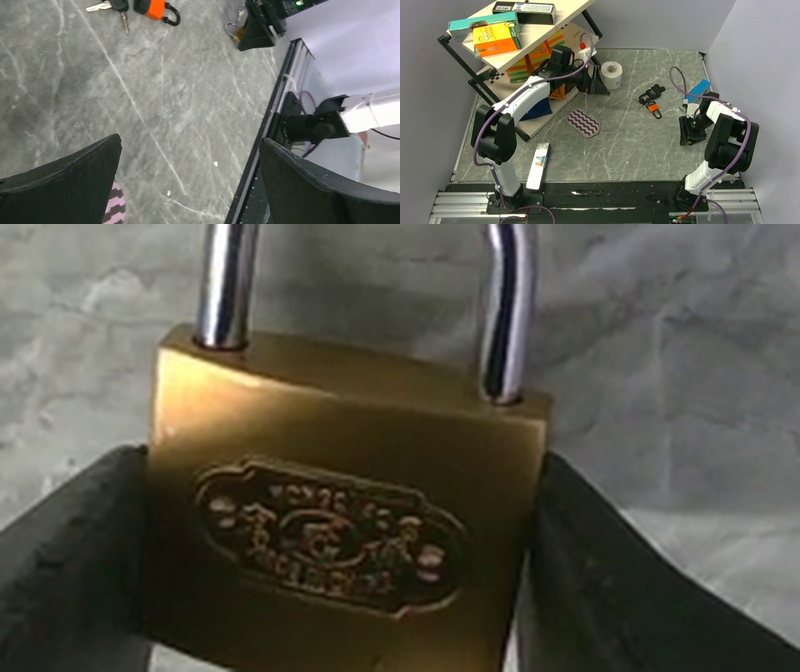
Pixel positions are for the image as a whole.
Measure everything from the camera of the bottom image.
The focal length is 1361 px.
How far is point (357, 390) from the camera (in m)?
0.13
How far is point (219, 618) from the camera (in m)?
0.14
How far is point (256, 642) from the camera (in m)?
0.14
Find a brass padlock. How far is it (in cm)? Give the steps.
Position in the image: (353, 563)
Edge pixels: (162, 365), (545, 410)
Size in the image = sqrt((545 - 162)^2 + (410 - 365)^2) = 386 px
True size ≈ 3.7 cm
Distance from the camera = focal length * true size / size in the image = 1361 * 3.7 / 386 = 13.0 cm
